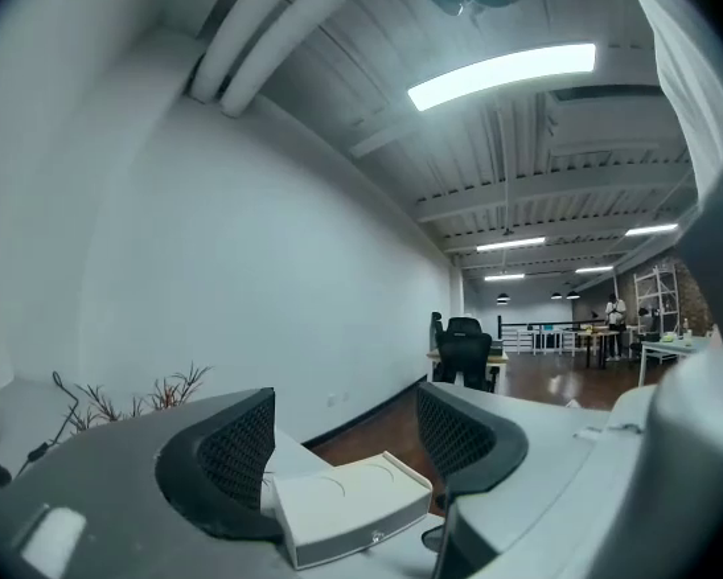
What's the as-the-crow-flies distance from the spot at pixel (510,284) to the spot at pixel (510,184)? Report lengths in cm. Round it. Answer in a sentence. The estimated distance from the spot at pixel (510,184) to the spot at pixel (510,284) is 284 centimetres.
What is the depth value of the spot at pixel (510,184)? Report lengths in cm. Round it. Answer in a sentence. The range from the camera to the spot at pixel (510,184) is 228 centimetres.
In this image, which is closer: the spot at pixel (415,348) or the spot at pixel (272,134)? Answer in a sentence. Of the two, the spot at pixel (415,348) and the spot at pixel (272,134), the one nearest the camera is the spot at pixel (272,134).
